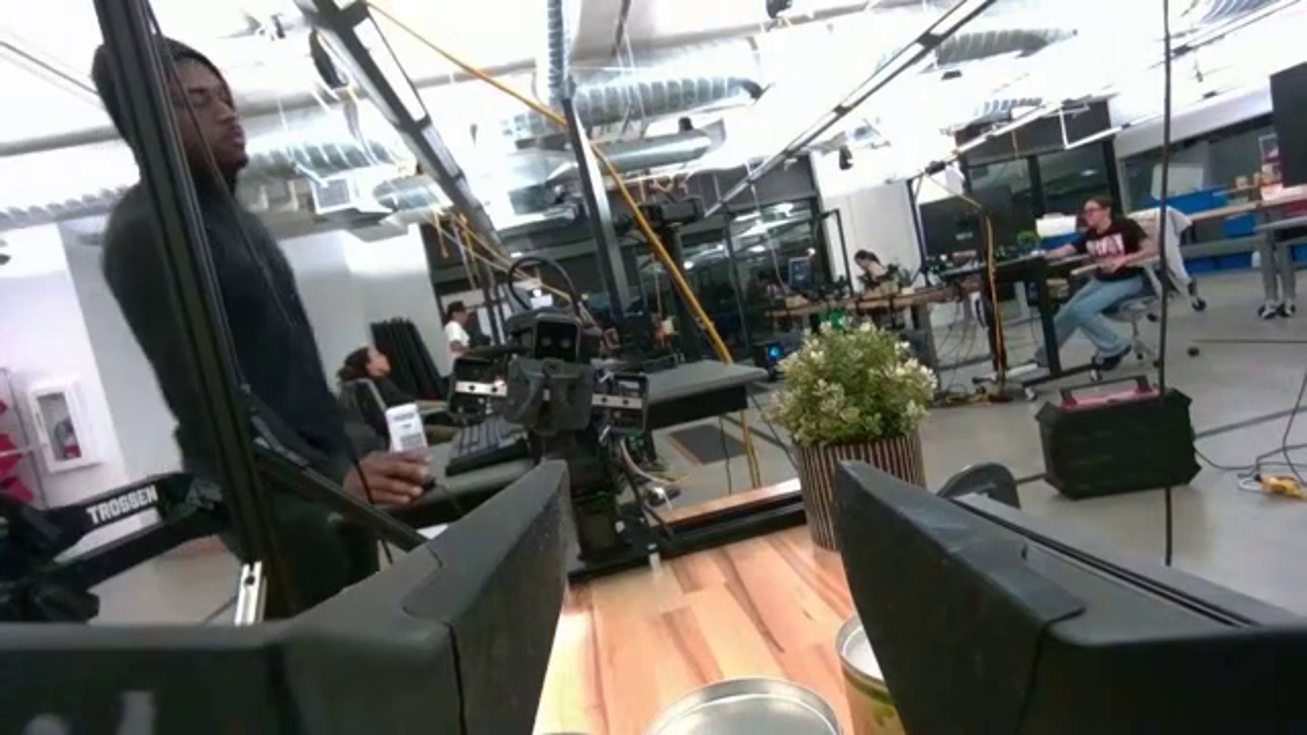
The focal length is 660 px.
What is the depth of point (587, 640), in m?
0.61
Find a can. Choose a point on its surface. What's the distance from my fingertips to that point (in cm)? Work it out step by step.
Where the fingertips would meet: at (712, 484), depth ≈ 10.9 cm
Can: at (738, 705), depth ≈ 23.7 cm
Forward = object depth - fingertip depth = 23.7 - 10.9 = 12.8 cm
Right of the fingertips ≈ 2.2 cm
Down from the fingertips ≈ 10.2 cm
Straight-line distance = sqrt(forward^2 + right^2 + down^2) = sqrt(12.8^2 + 2.2^2 + 10.2^2) = 16.5 cm
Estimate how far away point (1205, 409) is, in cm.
330.6
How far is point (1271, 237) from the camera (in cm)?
420.0
